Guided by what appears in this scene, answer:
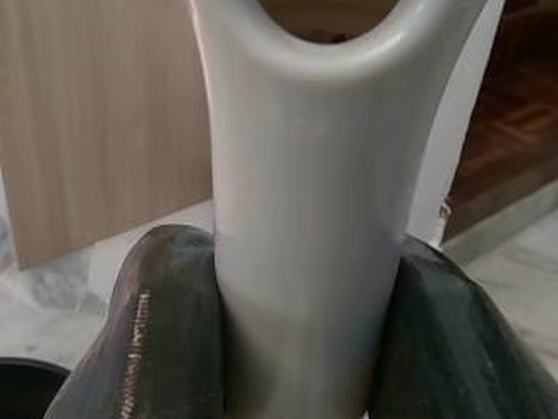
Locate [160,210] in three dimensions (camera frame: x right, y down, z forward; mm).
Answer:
(-234, 2, 1380)

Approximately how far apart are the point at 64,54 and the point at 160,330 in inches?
42.63

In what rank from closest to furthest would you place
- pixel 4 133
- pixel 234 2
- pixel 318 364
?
pixel 234 2 → pixel 318 364 → pixel 4 133

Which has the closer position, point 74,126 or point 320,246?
point 320,246

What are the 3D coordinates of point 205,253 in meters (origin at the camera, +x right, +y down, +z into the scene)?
(-0.009, 0.005, 0.082)

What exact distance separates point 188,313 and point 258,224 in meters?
0.012

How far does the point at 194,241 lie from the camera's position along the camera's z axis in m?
0.084

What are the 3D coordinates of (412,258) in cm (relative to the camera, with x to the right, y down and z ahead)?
(1.6, 0.6, 8.7)

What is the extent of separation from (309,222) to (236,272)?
0.012 m

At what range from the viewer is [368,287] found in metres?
0.076

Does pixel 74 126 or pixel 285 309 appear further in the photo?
pixel 74 126

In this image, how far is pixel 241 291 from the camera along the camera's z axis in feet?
0.250

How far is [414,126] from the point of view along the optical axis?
0.066 meters

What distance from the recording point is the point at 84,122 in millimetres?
1161

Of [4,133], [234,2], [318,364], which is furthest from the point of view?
[4,133]

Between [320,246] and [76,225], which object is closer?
[320,246]

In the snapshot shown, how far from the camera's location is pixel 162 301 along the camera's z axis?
0.235ft

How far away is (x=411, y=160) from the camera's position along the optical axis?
0.229 ft

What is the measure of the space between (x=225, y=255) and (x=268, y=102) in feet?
0.068

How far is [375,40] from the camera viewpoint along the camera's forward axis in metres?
0.061

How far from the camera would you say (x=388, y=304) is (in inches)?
3.25

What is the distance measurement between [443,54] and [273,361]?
3.9 cm

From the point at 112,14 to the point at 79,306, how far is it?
0.483 metres
